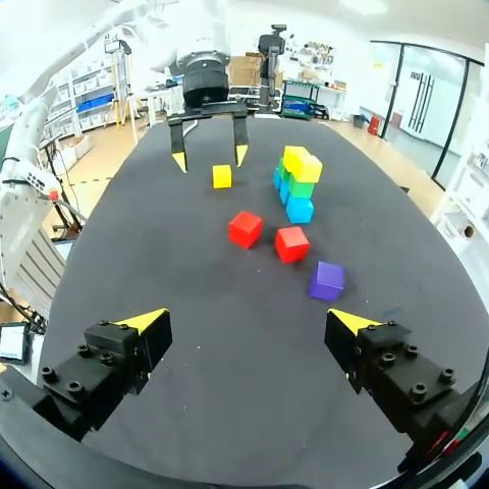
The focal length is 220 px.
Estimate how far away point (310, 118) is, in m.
3.737
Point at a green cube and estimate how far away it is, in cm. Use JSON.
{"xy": [303, 191], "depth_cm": 29.1}
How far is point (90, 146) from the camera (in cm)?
247.8
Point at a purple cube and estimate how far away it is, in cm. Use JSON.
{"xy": [327, 282], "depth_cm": 20.6}
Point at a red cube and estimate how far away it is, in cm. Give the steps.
Position in the image: (291, 241)
Opposite edges: (288, 228), (296, 260)
Span in the image = √((296 − 288)² + (260 − 228)²) = 33 px
Physical span ≈ 4.0 cm
Distance = focal length × physical span ÷ span in the image = 220 × 4.0 ÷ 33 = 26.7 cm
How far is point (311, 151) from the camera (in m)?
0.525
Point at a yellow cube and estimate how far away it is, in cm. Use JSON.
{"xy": [221, 170], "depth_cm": 35.1}
